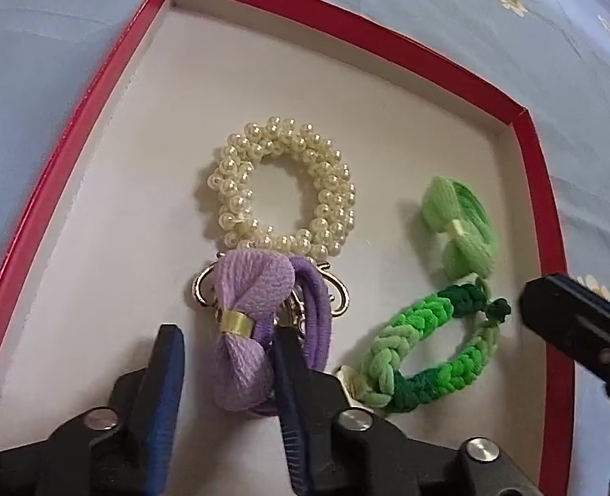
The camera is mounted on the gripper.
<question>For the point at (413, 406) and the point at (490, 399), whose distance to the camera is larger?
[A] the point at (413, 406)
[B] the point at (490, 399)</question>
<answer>B</answer>
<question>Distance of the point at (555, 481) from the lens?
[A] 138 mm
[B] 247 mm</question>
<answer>A</answer>
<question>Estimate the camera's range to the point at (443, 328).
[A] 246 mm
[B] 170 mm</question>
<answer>B</answer>
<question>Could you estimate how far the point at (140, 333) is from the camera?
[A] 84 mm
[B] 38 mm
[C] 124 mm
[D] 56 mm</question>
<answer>C</answer>
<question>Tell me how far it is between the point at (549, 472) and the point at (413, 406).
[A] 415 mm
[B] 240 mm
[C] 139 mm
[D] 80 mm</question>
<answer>D</answer>
